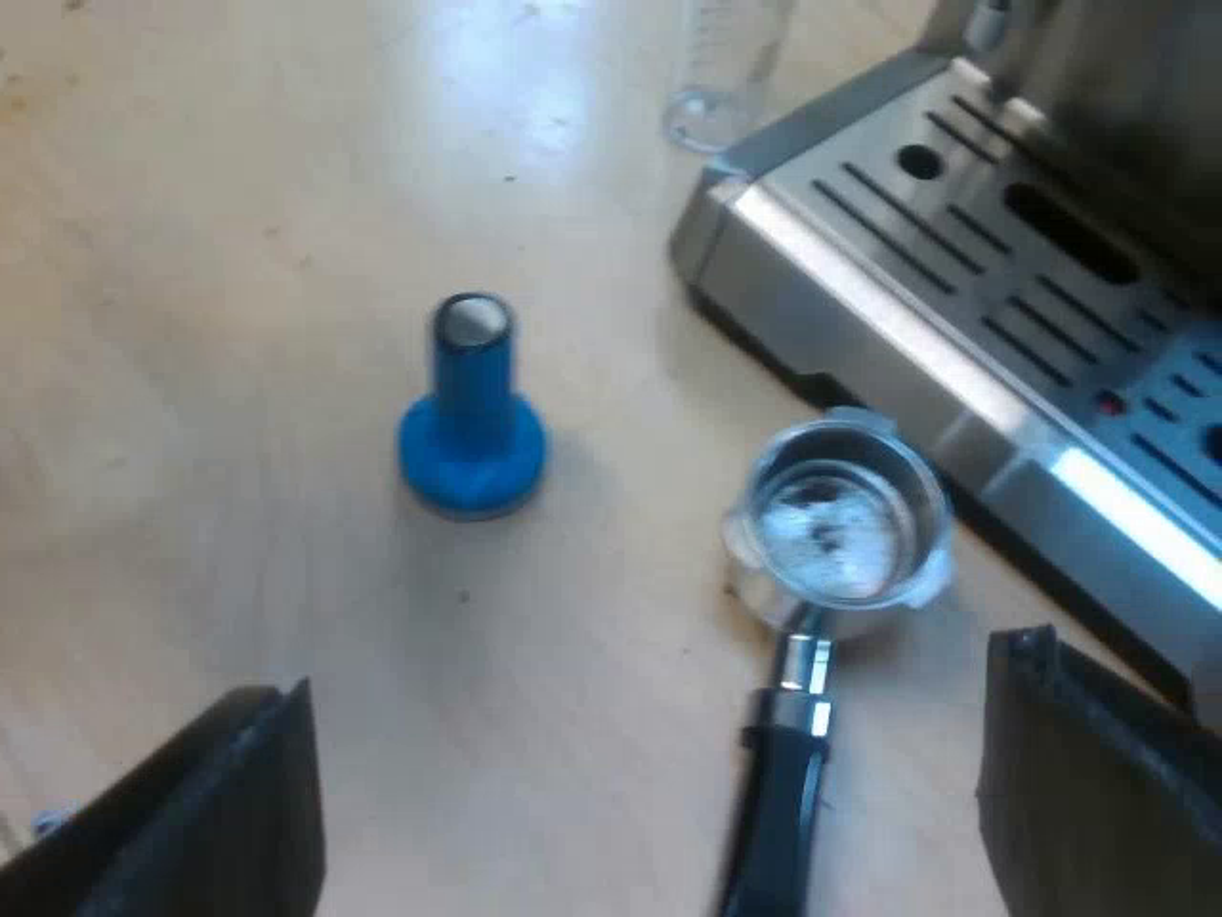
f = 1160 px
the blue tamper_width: 1.5 in
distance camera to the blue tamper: 14.7 in
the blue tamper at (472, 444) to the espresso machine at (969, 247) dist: 7.2 in
